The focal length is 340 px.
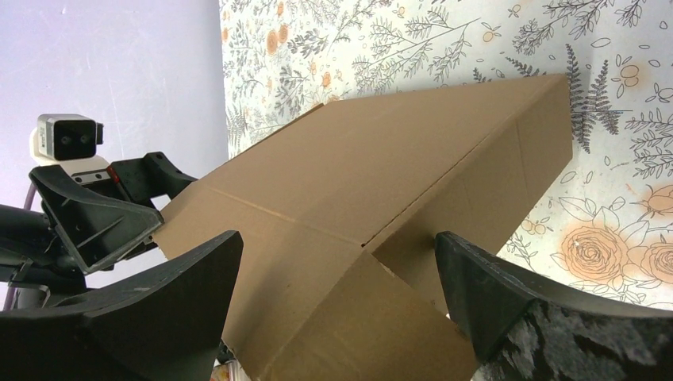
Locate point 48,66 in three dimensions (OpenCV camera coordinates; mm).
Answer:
(-539, -238, 629)

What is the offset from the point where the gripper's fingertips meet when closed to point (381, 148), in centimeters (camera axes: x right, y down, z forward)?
(2.7, -4.7, 6.6)

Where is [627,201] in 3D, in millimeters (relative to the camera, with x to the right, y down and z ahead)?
(192, 5, 227)

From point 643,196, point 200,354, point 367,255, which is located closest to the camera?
point 200,354

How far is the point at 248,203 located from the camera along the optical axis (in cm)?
22.9

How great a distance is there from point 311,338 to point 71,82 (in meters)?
0.783

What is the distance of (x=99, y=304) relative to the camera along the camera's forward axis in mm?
68

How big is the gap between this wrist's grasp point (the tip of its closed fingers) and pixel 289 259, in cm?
2.4

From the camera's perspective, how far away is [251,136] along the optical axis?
693mm

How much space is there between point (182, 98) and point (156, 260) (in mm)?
378

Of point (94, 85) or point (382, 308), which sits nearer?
point (382, 308)

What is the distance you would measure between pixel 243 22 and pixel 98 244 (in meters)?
0.522

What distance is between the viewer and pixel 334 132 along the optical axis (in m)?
0.290

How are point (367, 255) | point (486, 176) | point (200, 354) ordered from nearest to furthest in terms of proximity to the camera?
point (200, 354) → point (367, 255) → point (486, 176)

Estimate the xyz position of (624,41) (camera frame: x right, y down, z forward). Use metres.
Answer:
(0.183, -0.098, 0.218)

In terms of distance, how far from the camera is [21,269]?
13.73 inches

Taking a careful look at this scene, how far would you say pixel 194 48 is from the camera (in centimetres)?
77.2

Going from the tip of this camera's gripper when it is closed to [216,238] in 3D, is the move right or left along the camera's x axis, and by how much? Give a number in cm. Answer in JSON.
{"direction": "left", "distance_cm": 4.4}

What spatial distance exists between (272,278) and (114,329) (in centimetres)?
8.4

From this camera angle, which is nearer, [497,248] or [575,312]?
[575,312]

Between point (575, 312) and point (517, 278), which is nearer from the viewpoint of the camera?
point (575, 312)

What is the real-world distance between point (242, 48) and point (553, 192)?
2.014ft

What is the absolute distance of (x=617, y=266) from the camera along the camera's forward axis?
0.773ft

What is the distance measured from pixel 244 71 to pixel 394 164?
587 mm

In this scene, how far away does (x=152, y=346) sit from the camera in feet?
0.258

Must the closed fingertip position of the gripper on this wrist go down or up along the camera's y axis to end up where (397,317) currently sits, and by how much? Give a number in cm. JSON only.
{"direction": "down", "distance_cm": 2.4}

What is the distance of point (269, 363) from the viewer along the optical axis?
11.1 cm
